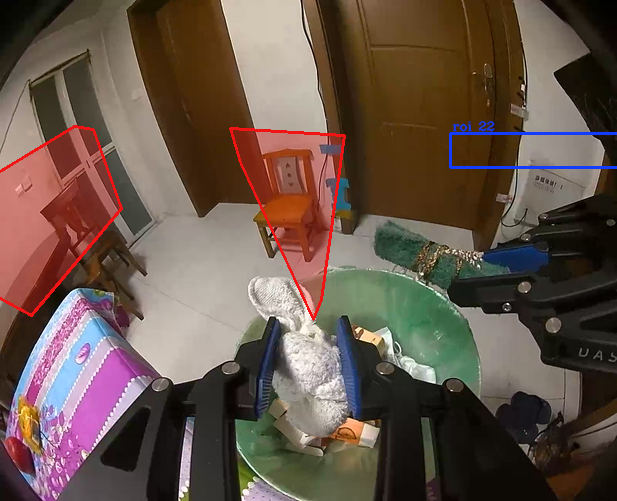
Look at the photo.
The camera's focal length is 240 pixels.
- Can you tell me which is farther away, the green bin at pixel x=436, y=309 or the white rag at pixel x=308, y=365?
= green bin
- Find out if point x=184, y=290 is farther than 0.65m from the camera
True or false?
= true
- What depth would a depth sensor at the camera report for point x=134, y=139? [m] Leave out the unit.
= 1.483
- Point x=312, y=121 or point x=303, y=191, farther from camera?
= point x=303, y=191
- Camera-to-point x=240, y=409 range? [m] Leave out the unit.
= 0.062
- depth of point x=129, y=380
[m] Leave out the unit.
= 0.184
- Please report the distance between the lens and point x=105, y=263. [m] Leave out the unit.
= 1.491
